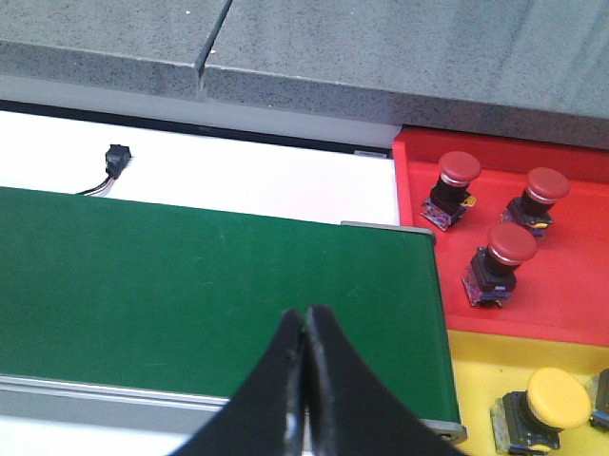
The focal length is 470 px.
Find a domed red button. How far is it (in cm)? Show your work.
Location: (460, 166)
Edges: (440, 161), (479, 171)
Apparent size = √((479 − 440)² + (171 − 161)²) = 40 px
Real size ≈ 3.6 cm
Depth = focal length × real size / apparent size = 470 × 3.6 / 40 = 42.3 cm
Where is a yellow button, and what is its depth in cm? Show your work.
Location: (559, 401)
Edges: (527, 398), (588, 398)
Apparent size = 588 − 527 = 61 px
Real size ≈ 3.7 cm
Depth = focal length × real size / apparent size = 470 × 3.7 / 61 = 28.5 cm
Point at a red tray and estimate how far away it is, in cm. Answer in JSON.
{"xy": [559, 303], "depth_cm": 42.7}
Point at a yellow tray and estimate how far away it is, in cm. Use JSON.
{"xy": [493, 366], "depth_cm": 38.1}
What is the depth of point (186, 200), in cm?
47.7
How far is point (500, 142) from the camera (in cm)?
51.5
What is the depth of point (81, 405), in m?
0.298
